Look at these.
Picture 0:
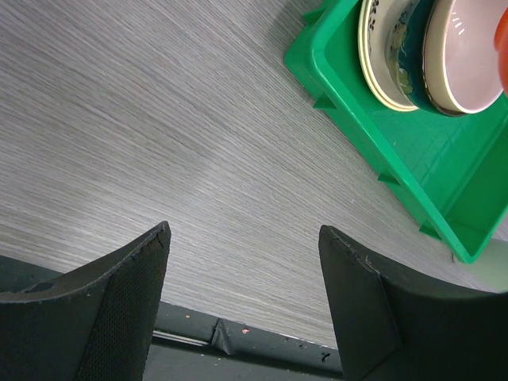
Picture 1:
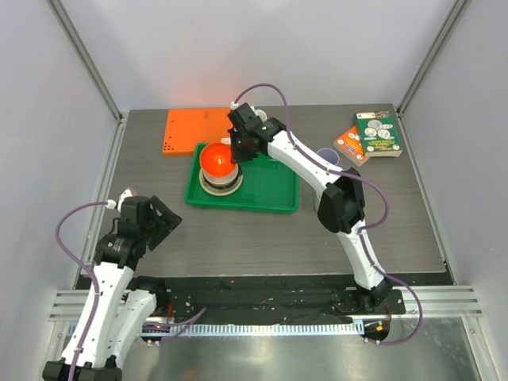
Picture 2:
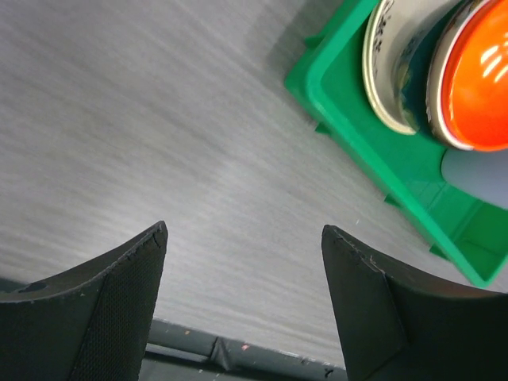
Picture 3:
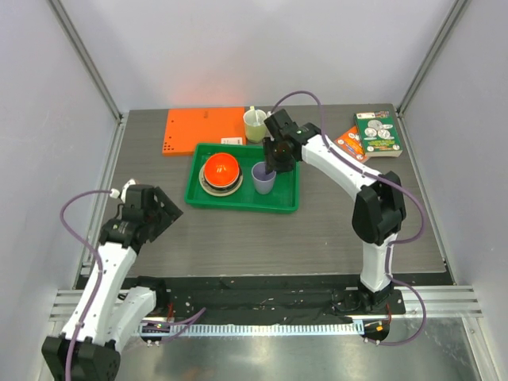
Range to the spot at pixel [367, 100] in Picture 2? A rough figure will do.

30 centimetres

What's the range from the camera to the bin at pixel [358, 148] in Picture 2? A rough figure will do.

23 centimetres

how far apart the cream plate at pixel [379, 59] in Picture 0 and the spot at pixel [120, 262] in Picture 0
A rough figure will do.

28 centimetres

